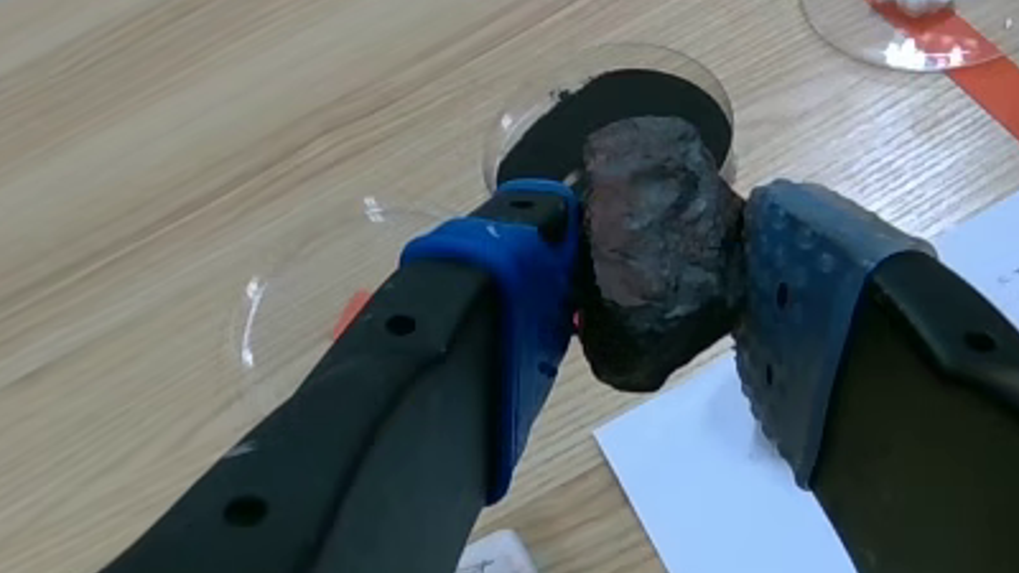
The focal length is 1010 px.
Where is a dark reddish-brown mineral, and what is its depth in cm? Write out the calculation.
Location: (666, 289)
Edge pixels: (661, 118), (661, 385)
Span in the image = 385 - 118 = 267 px
True span: about 4.1 cm
Distance = focal length * true span / span in the image = 1010 * 4.1 / 267 = 15.5 cm
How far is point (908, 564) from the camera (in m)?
0.109
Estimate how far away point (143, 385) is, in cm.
35.0
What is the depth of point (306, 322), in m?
0.348
